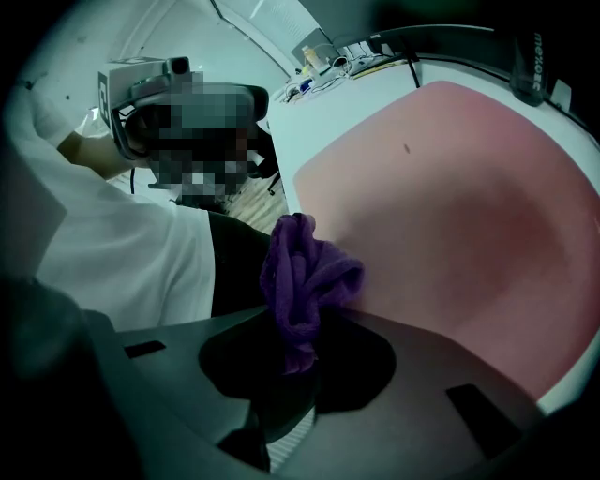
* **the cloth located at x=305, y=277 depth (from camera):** 9.6 cm
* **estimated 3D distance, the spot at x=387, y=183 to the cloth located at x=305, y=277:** 15.3 cm
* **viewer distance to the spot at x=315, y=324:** 7.9 cm
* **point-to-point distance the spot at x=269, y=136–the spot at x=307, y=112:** 89.3 cm
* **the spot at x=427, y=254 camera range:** 10.8 cm
